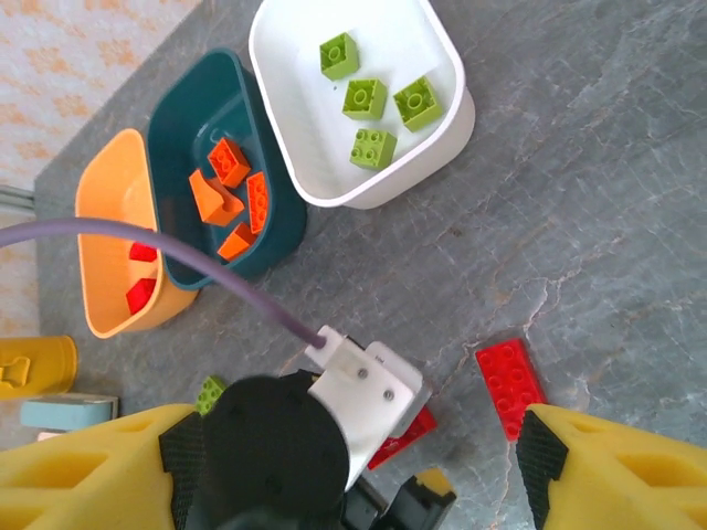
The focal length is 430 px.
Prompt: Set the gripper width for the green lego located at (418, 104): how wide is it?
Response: 0.031 meters

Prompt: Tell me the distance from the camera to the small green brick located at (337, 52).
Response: 0.420 meters

